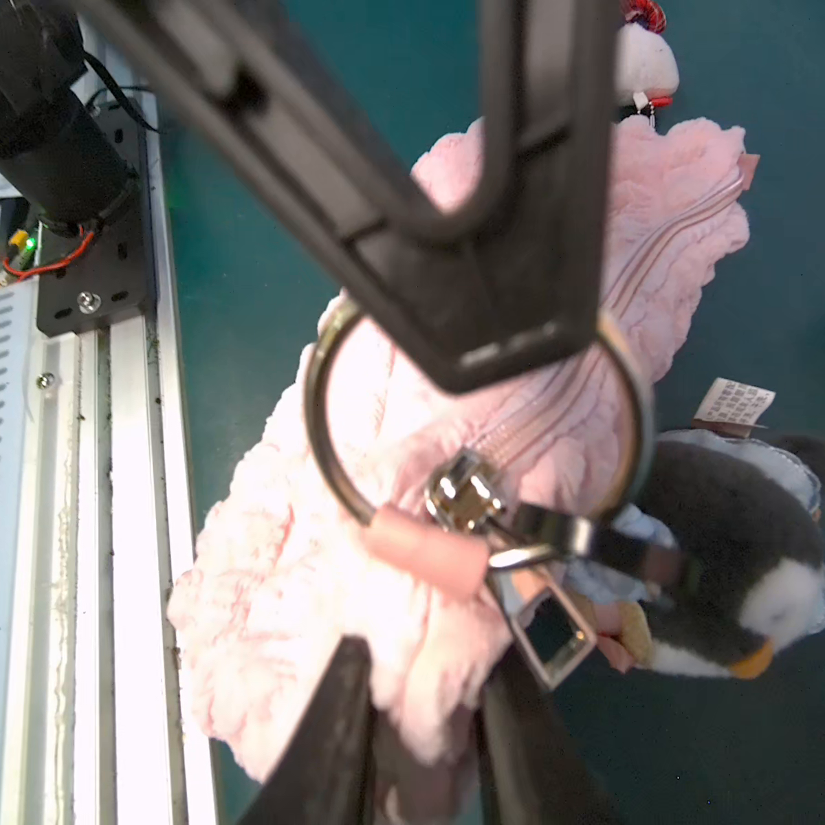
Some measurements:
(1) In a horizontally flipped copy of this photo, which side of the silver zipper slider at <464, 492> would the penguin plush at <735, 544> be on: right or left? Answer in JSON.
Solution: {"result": "left"}
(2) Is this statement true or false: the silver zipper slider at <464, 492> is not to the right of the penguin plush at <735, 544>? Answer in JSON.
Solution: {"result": "true"}
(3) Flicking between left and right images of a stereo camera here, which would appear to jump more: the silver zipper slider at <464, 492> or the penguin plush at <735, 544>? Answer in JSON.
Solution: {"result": "the silver zipper slider"}
